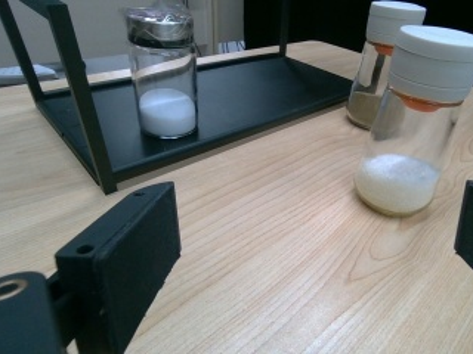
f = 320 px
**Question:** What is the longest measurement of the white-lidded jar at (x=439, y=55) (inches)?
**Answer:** I'd guess 5.4 inches.

